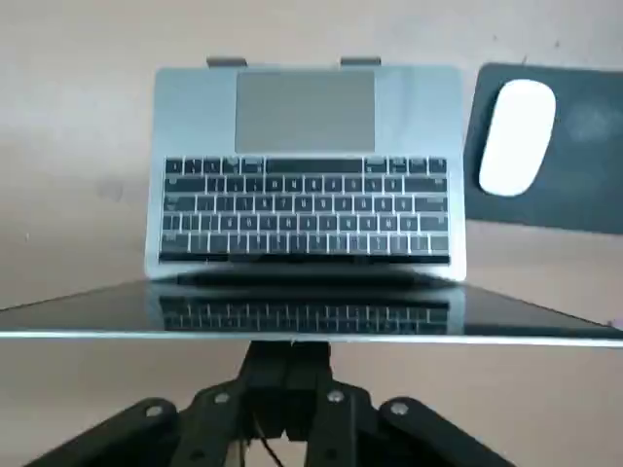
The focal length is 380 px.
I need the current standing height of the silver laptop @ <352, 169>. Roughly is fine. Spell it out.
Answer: nine centimetres
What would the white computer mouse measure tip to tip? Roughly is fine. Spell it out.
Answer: eleven centimetres
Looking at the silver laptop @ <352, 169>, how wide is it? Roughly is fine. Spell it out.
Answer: twenty centimetres
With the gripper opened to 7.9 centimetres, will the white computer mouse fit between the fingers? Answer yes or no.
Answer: yes
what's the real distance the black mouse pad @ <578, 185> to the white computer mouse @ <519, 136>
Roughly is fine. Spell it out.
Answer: ten centimetres
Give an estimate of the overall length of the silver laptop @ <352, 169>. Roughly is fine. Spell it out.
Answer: thirty centimetres
